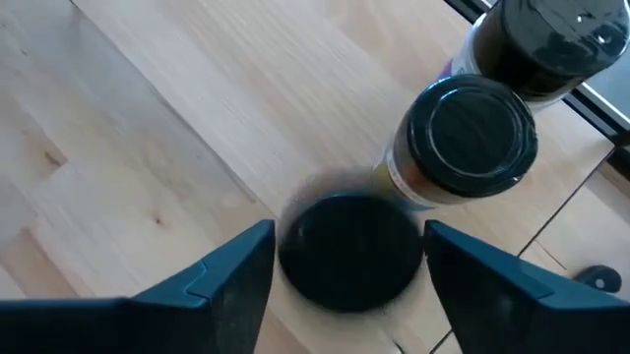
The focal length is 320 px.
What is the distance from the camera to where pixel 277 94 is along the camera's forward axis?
0.725ft

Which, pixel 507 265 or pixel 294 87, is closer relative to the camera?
pixel 507 265

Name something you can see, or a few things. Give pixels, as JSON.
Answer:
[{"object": "black lid", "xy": [305, 257]}]

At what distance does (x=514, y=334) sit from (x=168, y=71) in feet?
0.80

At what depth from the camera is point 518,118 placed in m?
0.11

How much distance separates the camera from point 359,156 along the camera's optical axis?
0.21 meters

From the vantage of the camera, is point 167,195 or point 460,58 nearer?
point 460,58

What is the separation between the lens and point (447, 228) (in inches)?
3.80

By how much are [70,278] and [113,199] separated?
68mm

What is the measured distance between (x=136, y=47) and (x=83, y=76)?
8.6 cm

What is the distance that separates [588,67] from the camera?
4.07 inches

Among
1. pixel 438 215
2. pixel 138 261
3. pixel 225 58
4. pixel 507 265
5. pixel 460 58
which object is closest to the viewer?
pixel 507 265

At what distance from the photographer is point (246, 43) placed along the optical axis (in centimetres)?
22.8

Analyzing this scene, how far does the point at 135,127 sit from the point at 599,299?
301 millimetres

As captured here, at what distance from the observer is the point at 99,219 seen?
253mm

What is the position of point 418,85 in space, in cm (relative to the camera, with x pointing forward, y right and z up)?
(22.0, 6.8, 6.5)

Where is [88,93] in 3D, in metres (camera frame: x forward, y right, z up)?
(0.271, -0.201, 0.072)

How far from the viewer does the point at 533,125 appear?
0.11m
